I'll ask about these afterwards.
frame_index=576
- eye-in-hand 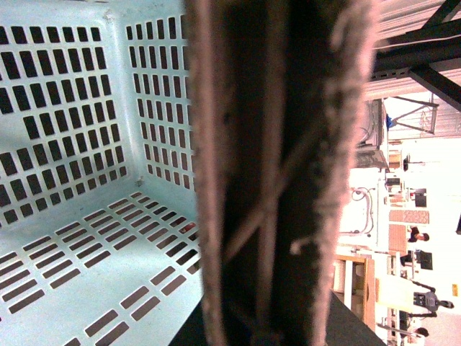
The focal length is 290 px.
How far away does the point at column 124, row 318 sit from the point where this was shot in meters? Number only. 0.224
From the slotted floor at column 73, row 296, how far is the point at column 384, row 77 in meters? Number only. 0.783
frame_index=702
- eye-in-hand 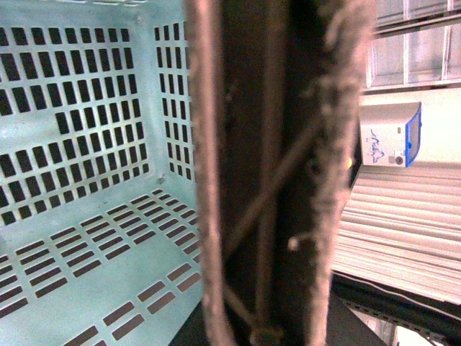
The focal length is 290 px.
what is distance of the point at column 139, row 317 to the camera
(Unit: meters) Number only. 0.219
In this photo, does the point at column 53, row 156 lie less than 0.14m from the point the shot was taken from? No
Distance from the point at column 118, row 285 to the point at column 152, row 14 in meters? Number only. 0.247
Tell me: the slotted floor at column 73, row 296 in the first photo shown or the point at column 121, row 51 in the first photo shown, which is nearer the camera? slotted floor at column 73, row 296 in the first photo shown
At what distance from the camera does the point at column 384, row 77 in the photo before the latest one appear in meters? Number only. 0.713
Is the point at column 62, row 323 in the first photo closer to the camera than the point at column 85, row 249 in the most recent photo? Yes
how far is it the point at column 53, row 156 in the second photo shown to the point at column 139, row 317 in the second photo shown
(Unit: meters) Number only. 0.166
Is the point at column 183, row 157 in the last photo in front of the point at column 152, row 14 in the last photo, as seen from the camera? No
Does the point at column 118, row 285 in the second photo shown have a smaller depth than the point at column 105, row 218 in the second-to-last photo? Yes
